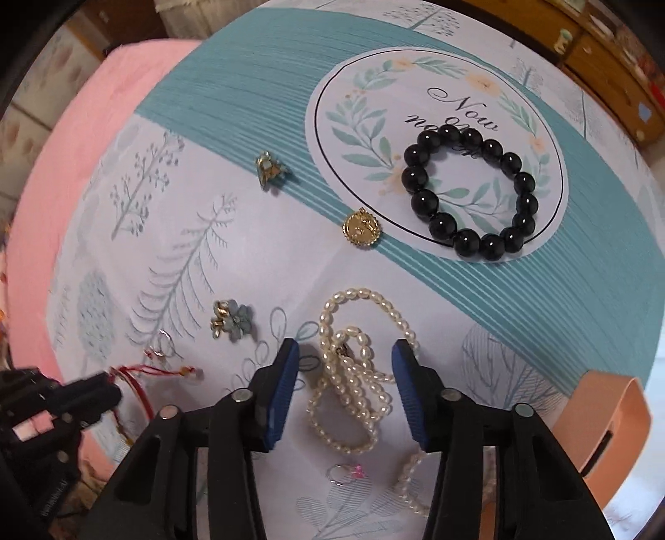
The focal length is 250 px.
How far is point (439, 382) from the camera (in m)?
0.084
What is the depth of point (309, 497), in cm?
11.9
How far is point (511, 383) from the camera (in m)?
0.119
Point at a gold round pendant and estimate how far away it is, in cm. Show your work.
Pixel: (360, 229)
Edge pixels: (348, 215), (376, 243)
Apparent span = √((376 − 348)² + (243 − 215)²) = 40 px
Real span ≈ 2.0 cm
Distance from the camera = focal length × real span ÷ apparent span = 250 × 2.0 ÷ 40 = 12.5 cm
